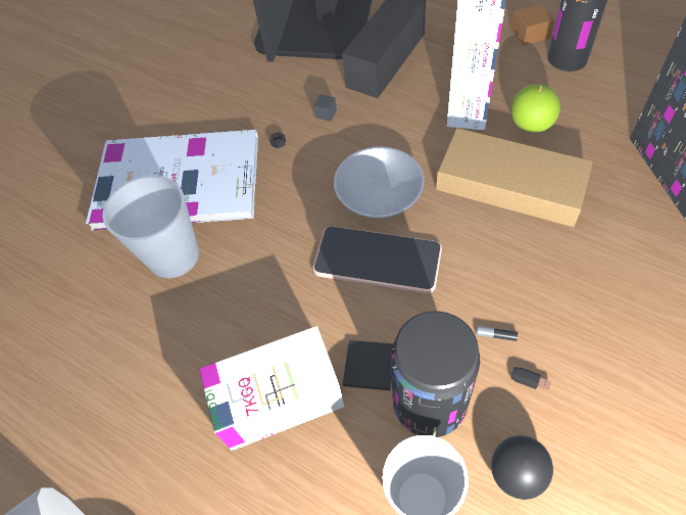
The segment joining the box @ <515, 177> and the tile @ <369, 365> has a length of 29 cm.
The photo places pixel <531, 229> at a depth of 72 cm.
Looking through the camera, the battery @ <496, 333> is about 64 cm away.
